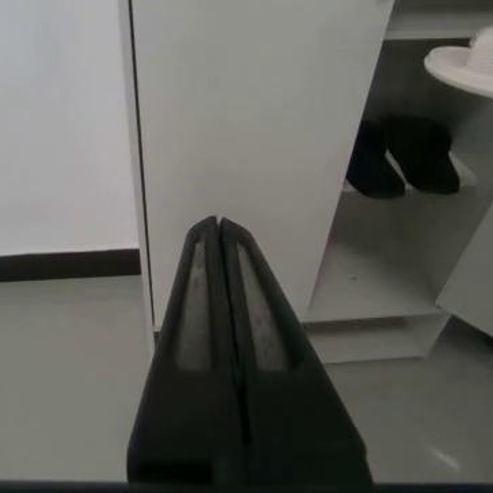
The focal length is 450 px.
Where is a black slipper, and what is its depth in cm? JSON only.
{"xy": [416, 136], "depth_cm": 67.6}
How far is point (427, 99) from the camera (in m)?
0.728
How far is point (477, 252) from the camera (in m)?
0.617
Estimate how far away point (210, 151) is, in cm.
47.1
